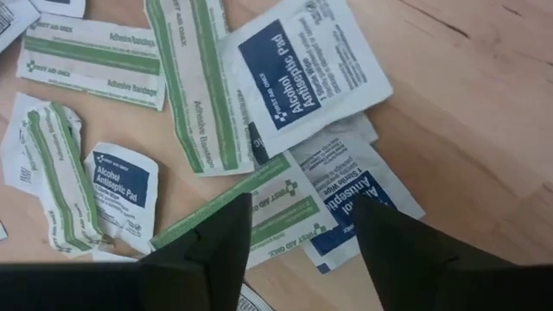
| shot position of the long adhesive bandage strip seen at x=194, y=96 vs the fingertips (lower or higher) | Higher. |
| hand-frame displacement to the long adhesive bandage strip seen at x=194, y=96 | Left: 0.047 m, up: 0.038 m, forward: 0.027 m. |
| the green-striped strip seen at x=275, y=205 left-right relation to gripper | Left. |
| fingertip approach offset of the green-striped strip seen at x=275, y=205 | 0.007 m. |
